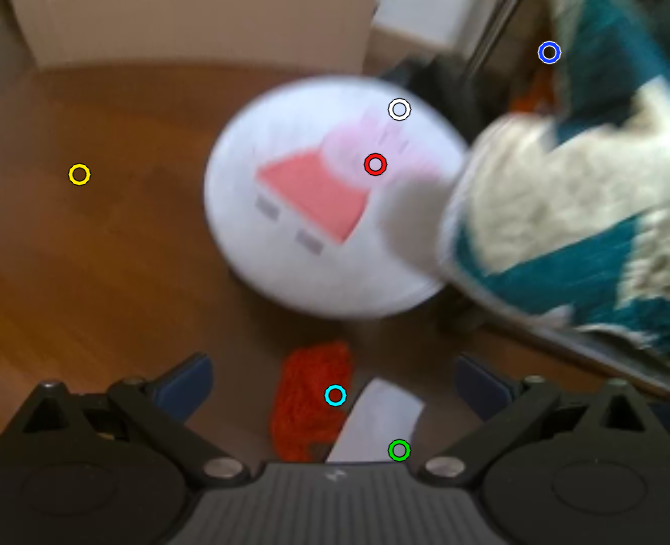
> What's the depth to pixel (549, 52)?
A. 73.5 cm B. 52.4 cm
B
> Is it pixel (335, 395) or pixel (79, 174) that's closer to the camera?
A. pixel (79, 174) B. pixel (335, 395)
B
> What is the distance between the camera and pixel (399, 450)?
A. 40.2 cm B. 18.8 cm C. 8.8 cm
A
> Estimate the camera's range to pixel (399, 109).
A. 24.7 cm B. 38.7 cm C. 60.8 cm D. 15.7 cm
B
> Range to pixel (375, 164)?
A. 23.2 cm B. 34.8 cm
B
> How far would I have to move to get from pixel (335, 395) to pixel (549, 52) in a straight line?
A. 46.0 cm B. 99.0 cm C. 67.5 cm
C
